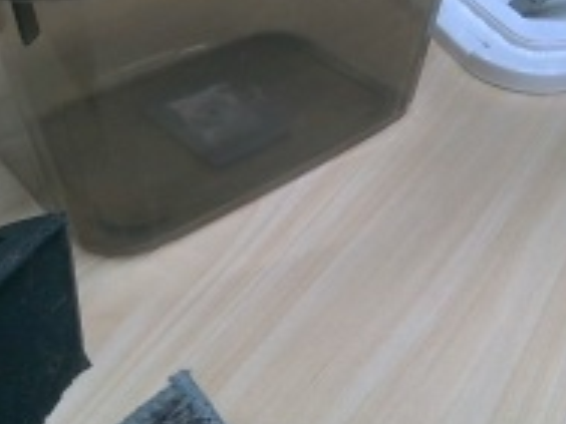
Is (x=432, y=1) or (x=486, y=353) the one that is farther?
(x=432, y=1)

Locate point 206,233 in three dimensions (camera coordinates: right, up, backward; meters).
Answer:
(-0.032, -0.009, -0.281)

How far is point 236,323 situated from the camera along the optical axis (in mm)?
245

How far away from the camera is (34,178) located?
0.874 ft

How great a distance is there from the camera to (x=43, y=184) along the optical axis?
257mm

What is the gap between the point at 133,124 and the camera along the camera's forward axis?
0.229 meters

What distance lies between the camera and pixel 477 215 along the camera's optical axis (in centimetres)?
29.0

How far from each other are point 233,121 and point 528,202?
142 millimetres

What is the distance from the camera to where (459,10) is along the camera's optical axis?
0.424 meters

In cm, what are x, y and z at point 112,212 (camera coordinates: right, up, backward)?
(-6.4, 0.0, -25.2)

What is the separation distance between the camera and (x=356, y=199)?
29.7 centimetres

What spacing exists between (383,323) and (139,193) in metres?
0.104

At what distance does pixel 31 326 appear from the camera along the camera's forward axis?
76mm

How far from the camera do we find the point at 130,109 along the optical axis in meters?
0.224

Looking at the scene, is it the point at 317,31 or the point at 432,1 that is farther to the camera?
the point at 432,1

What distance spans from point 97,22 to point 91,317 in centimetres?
11.0

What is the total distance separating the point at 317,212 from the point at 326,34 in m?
0.077

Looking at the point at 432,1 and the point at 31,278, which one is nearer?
the point at 31,278

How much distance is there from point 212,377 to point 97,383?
38 millimetres

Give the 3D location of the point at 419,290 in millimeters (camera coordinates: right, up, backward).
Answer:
(55, -31, -257)

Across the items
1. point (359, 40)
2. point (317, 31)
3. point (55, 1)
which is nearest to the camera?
point (55, 1)

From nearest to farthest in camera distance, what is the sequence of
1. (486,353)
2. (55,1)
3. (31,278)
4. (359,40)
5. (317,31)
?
(31,278), (55,1), (486,353), (317,31), (359,40)

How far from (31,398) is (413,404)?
0.166m
